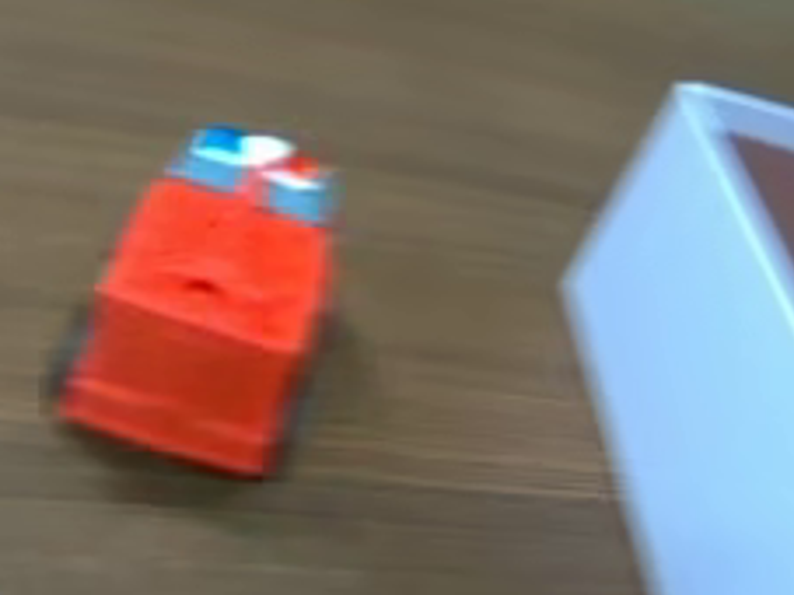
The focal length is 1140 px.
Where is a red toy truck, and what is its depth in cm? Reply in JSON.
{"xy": [183, 355], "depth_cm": 25.6}
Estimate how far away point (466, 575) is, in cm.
30.7
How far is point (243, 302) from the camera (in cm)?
25.7
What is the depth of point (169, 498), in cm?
29.5
